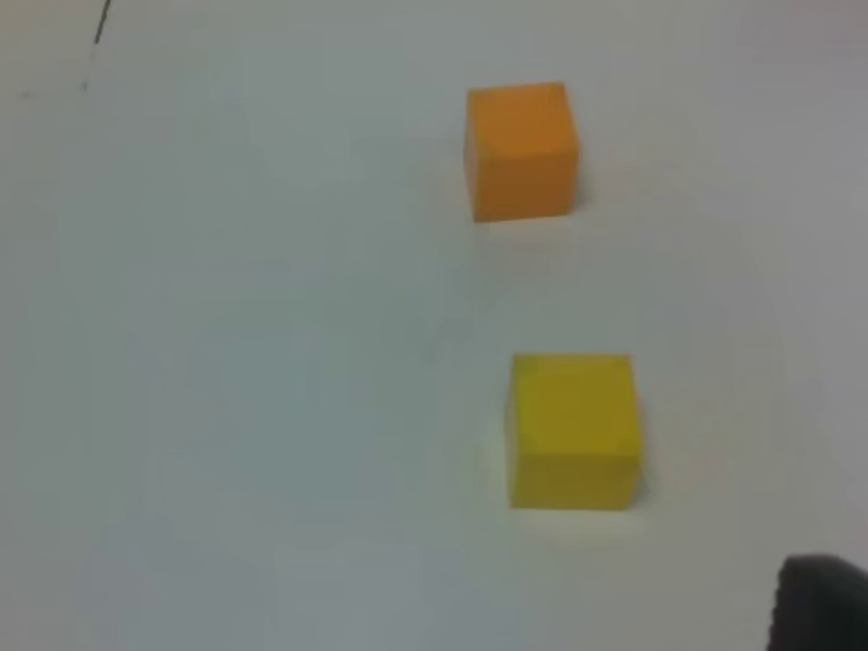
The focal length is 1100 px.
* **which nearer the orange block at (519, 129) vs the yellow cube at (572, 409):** yellow cube
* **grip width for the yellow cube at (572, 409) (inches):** 1.6
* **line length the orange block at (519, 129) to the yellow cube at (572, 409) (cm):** 13.1
